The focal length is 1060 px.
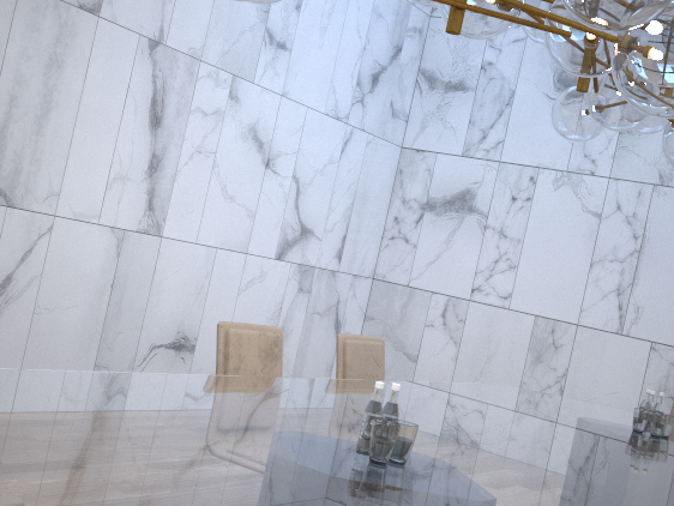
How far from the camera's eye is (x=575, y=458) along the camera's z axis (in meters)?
3.91

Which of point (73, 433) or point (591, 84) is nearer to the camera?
point (73, 433)

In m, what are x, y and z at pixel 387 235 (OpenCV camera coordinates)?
(0.47, -0.16, 9.86)

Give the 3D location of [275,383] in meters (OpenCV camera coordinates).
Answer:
(-0.24, 0.51, 4.19)

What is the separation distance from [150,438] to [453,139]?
7307 mm

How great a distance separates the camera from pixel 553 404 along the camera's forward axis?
19.2ft

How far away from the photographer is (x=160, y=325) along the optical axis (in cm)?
749

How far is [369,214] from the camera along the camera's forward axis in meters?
9.63

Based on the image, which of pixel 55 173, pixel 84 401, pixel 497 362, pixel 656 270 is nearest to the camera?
pixel 84 401

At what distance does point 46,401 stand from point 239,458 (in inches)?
22.6

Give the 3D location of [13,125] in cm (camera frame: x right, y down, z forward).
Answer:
(-186, -73, 611)

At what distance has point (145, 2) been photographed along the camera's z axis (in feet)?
22.3

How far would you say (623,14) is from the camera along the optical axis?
92.5 inches

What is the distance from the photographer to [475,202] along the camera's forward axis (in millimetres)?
9441

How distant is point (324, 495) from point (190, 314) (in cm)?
543

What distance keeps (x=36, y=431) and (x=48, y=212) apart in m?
4.20

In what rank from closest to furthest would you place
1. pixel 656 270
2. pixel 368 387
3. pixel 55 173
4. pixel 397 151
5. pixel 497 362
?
pixel 368 387 → pixel 55 173 → pixel 656 270 → pixel 497 362 → pixel 397 151

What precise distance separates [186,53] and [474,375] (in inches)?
152

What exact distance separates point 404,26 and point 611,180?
90.9 inches

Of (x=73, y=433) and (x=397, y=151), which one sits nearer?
(x=73, y=433)

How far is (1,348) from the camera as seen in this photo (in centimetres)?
633

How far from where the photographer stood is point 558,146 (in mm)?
9105

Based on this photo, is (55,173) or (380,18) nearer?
(55,173)
